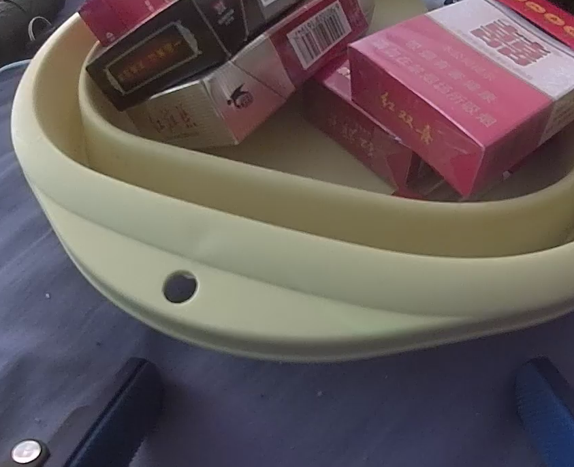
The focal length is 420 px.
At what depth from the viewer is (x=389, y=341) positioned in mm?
73

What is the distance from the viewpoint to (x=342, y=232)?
8.9cm

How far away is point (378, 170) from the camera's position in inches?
4.89

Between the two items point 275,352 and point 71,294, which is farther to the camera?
point 71,294

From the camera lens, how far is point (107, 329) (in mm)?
110

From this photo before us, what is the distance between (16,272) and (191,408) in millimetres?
78

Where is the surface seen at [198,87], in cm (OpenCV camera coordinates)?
(-2.6, -4.1, 11.2)

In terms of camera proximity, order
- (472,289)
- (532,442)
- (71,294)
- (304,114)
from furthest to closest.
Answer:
(304,114) → (71,294) → (532,442) → (472,289)

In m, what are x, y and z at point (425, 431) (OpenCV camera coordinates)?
(0.034, 0.050, 0.094)

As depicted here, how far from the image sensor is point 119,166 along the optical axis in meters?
0.105

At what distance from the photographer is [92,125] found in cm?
11.0

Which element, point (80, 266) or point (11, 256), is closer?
point (80, 266)

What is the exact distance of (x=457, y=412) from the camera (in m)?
0.096

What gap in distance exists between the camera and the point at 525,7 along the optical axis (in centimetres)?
10.8

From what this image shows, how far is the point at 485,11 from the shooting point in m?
0.108

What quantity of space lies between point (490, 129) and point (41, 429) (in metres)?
0.139

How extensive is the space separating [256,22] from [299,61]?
1.9 cm

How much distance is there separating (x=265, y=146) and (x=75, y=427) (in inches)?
3.94

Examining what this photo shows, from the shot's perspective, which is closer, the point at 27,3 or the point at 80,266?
the point at 80,266

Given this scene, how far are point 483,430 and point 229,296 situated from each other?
0.245 feet

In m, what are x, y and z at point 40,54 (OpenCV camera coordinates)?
(-0.098, -0.069, 0.133)

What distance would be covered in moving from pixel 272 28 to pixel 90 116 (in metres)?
0.061

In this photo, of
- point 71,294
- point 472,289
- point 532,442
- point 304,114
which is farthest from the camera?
point 304,114
